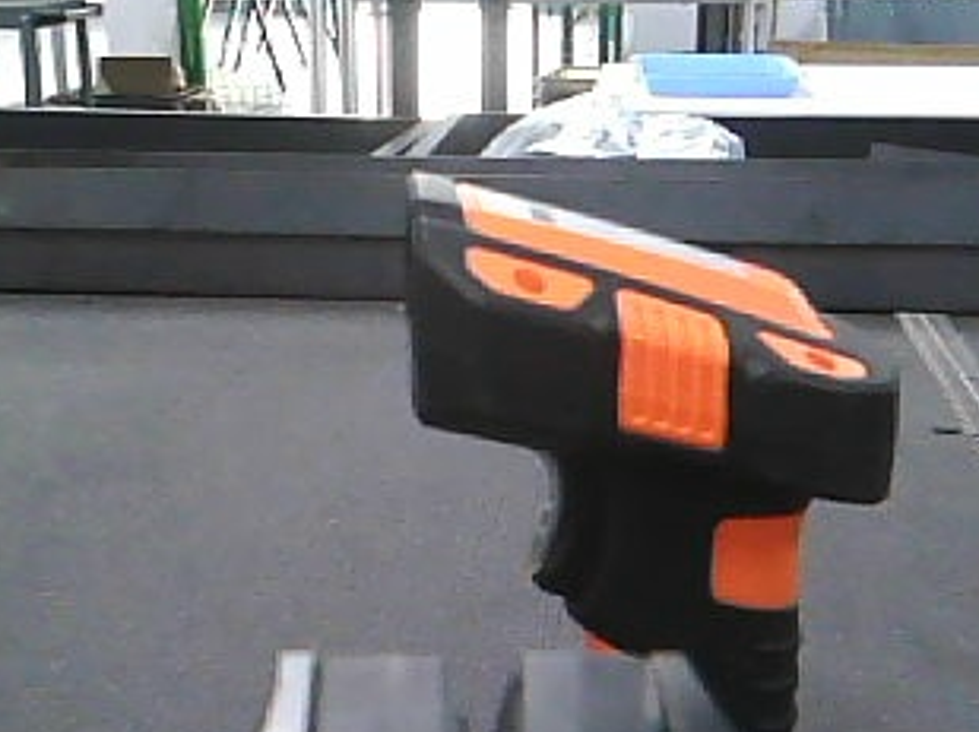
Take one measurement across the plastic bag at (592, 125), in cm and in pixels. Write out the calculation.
Physical size ≈ 23.4 cm
Opposite edges: (512, 124), (724, 128)
Size in the image = √((724 - 512)² + (128 - 124)²) = 212 px
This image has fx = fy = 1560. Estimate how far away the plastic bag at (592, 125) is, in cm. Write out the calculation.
Distance = focal length · physical size / size in the image = 1560 · 23.4 / 212 = 172.2 cm
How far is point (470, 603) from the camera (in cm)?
54.8
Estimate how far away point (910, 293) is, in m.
0.90
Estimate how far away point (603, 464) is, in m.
0.30
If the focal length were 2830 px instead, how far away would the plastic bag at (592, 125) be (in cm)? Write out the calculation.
Distance = focal length · physical size / size in the image = 2830 · 23.4 / 212 = 312.4 cm
